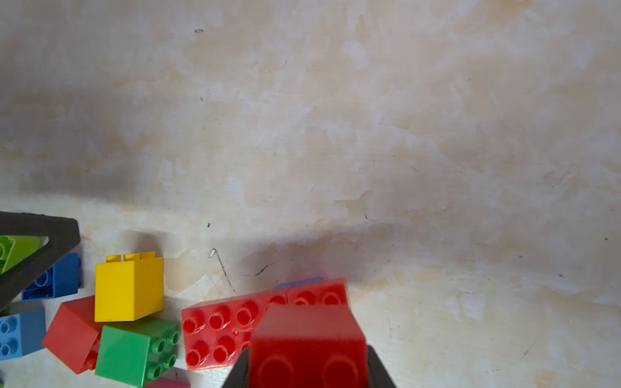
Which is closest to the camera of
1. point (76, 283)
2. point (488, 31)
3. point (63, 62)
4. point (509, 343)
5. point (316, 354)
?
point (316, 354)

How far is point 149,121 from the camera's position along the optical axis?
0.25 meters

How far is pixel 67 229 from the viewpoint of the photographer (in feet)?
0.55

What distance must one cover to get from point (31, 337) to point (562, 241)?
0.40 metres

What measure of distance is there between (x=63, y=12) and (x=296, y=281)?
33.2 centimetres

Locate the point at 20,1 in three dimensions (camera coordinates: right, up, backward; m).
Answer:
(-0.296, 0.182, -0.292)

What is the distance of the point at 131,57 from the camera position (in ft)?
0.85

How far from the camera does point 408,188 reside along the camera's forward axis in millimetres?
205

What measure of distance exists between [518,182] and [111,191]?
31.9 centimetres

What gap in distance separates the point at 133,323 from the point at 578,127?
33.7 centimetres

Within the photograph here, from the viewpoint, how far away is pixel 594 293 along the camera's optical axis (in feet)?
0.58

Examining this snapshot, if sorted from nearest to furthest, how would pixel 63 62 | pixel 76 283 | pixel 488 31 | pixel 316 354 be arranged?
pixel 316 354 < pixel 488 31 < pixel 76 283 < pixel 63 62

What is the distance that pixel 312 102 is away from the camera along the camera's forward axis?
22.6cm

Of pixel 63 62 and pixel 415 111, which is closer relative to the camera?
pixel 415 111

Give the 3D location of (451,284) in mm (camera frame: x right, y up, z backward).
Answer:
(95, -57, -192)

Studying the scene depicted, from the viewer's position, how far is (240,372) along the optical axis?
79 millimetres

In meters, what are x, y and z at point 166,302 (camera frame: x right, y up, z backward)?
(-0.116, -0.082, -0.225)

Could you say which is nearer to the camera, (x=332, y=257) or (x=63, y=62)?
(x=332, y=257)

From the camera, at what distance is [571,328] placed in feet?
0.58

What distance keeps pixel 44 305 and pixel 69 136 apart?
0.463 feet

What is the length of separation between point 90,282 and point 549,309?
34.4 centimetres

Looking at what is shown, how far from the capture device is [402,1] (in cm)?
22.4

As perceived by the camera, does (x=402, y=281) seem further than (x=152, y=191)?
No
